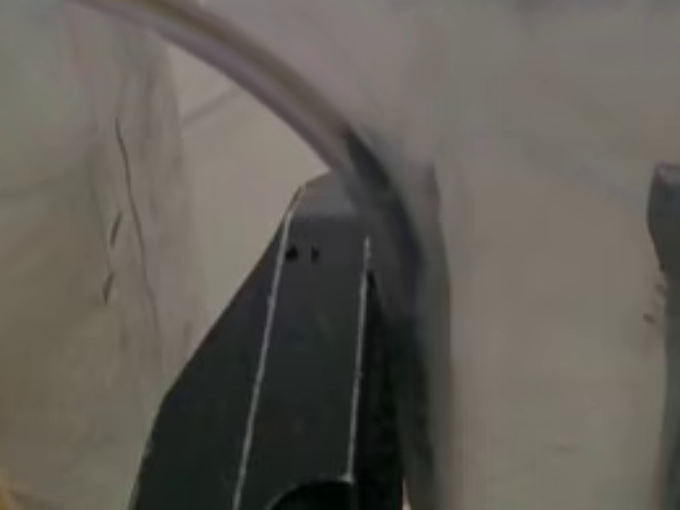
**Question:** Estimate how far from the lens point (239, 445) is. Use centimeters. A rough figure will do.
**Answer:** 6 centimetres.

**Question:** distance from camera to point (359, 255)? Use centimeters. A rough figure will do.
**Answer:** 7 centimetres.

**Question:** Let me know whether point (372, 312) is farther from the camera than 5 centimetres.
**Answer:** Yes.

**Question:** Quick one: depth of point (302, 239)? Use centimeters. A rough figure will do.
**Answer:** 7 centimetres.

